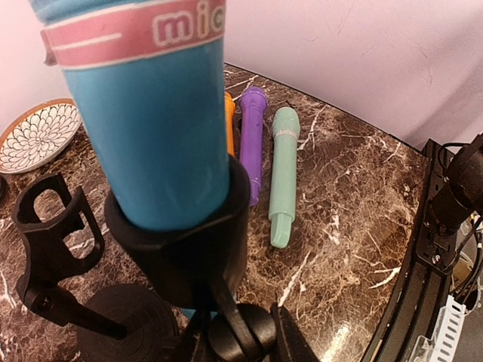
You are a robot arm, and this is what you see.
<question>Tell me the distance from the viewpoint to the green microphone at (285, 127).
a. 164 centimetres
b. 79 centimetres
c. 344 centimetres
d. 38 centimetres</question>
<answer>d</answer>
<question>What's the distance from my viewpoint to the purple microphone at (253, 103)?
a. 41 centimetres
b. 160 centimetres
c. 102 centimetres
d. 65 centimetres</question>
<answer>a</answer>
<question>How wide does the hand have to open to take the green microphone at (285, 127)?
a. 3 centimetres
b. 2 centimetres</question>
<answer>a</answer>
